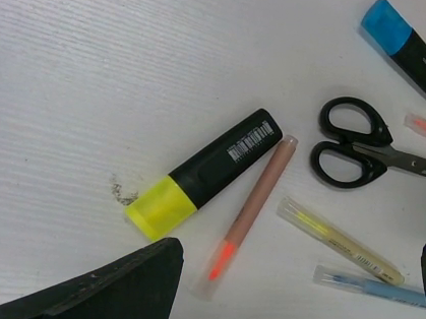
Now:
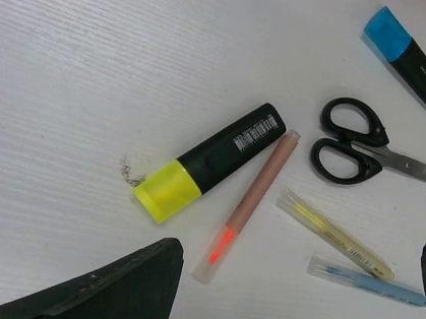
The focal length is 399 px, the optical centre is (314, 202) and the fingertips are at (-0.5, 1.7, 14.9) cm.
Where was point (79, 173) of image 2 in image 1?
[68, 195]
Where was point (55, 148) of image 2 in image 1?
[40, 171]
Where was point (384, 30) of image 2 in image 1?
[382, 23]
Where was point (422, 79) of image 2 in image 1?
[425, 72]
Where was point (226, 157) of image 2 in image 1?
[220, 170]
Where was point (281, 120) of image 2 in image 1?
[276, 126]
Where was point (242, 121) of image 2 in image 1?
[236, 129]
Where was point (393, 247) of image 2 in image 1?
[402, 250]
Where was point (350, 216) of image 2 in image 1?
[355, 221]
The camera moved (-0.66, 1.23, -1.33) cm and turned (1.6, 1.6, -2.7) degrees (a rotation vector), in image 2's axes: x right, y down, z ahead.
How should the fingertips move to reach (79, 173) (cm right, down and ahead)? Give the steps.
In image 1: (68, 195)
Lens distortion: small
Corrected for the turn = (68, 195) rotated by (-1.6, -1.6, 2.7) degrees = (53, 194)
Disparity in x = 53 - 79 = -26 px
Pixels from centre = 53 - 314 = -261 px
Depth = (focal length · move right - pixels from centre · move ahead) / disparity = (399 · (-0.66) - (-261) · (-1.33)) / (-26) = (-263.34 - 347.13) / (-26) = -610.47 / (-26) = 23.5 cm
Right of the camera ≈ -14.0 cm
Down from the camera ≈ -1.7 cm
Offset = (right, down, depth) - fingertips = (-14.0, -1.7, 23.5) - (-0.5, 1.7, 14.9) = (-13.5, -3.4, 8.6) cm
Between the fingers? no
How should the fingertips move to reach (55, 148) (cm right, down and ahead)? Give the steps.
In image 1: (40, 171)
Lens distortion: small
Corrected for the turn = (40, 171) rotated by (-1.6, -1.6, 2.7) degrees = (25, 168)
Disparity in x = 25 - 55 = -30 px
Pixels from centre = 25 - 314 = -289 px
Depth = (focal length · move right - pixels from centre · move ahead) / disparity = (399 · (-0.66) - (-289) · (-1.33)) / (-30) = (-263.34 - 384.37) / (-30) = -647.71 / (-30) = 21.6 cm
Right of the camera ≈ -14.2 cm
Down from the camera ≈ -2.9 cm
Offset = (right, down, depth) - fingertips = (-14.2, -2.9, 21.6) - (-0.5, 1.7, 14.9) = (-13.7, -4.6, 6.7) cm
Between the fingers? no
